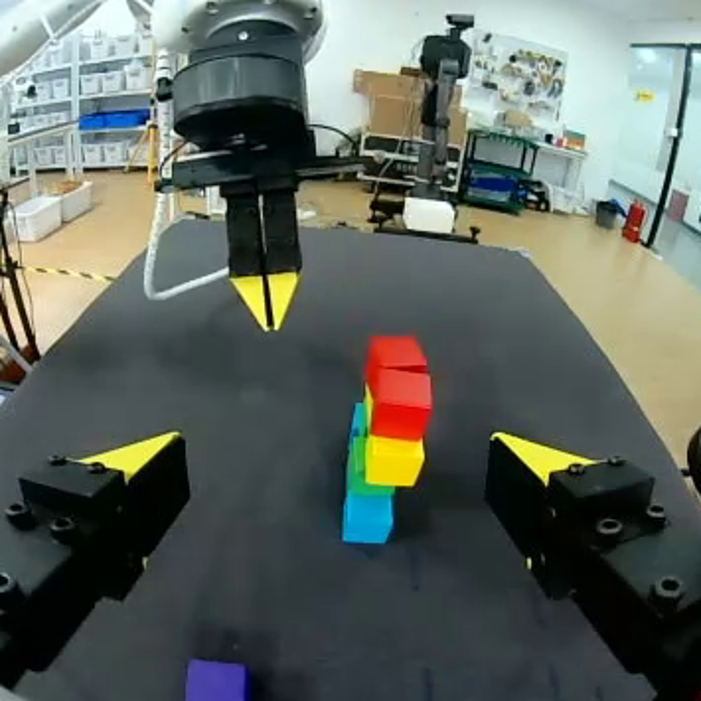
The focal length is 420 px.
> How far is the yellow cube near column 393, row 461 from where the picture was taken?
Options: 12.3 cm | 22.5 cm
22.5 cm
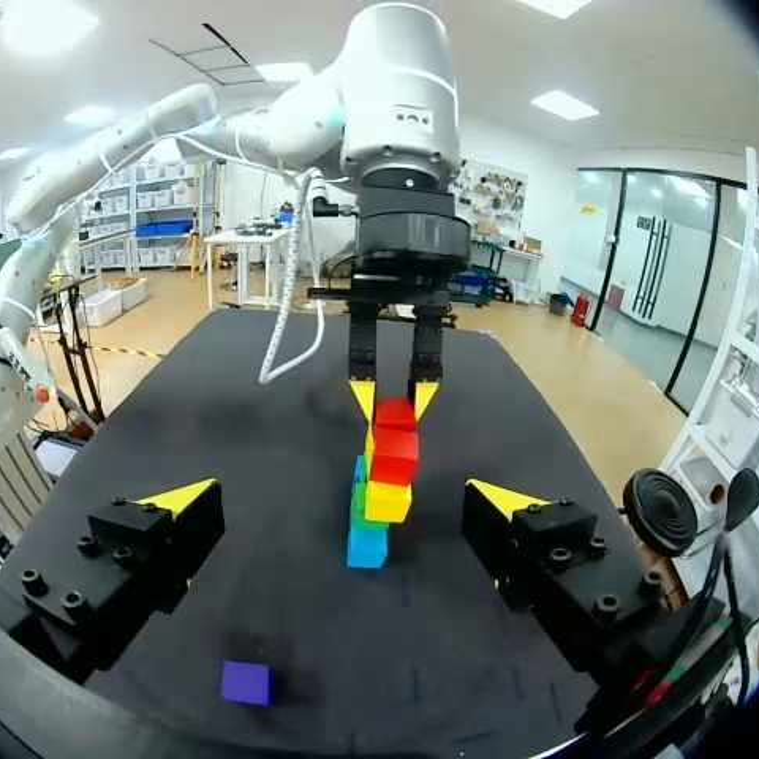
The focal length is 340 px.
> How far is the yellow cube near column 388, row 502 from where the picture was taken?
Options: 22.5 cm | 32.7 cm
22.5 cm
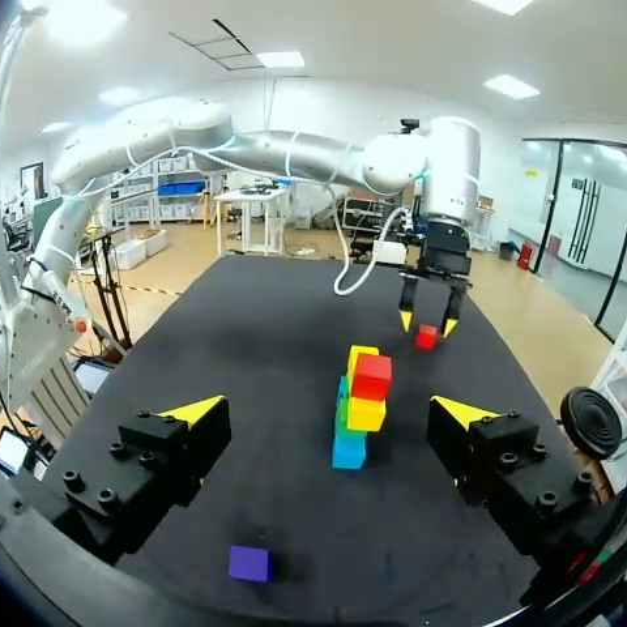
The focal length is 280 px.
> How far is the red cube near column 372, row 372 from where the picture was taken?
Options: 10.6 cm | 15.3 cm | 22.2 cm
22.2 cm
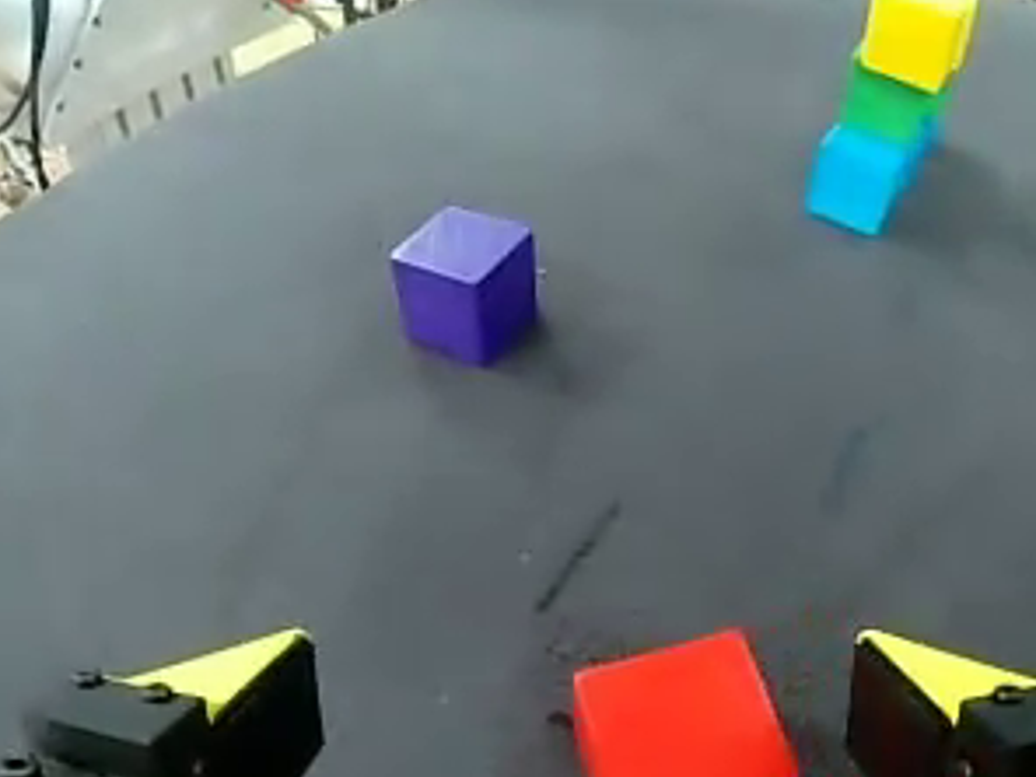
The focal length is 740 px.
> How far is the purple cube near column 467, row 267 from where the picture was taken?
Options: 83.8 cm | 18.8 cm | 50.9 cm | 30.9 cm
18.8 cm
